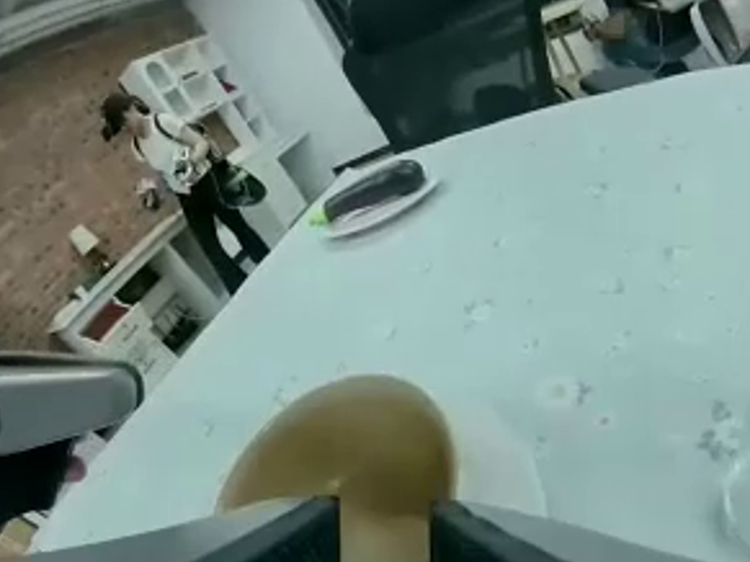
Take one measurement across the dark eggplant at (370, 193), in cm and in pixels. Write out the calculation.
Actual size: about 13.8 cm
Endpoints: (325, 216), (422, 167)
Apparent size = sqrt((422 - 325)^2 + (216 - 167)^2) = 109 px
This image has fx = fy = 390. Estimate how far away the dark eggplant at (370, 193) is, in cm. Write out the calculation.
Distance = focal length * actual size / apparent size = 390 * 13.8 / 109 = 49.4 cm
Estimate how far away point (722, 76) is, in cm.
32.4
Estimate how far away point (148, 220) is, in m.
2.773
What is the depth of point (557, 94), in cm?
81.5
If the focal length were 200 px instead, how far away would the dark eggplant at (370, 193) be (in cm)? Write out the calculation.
Distance = focal length * actual size / apparent size = 200 * 13.8 / 109 = 25.3 cm
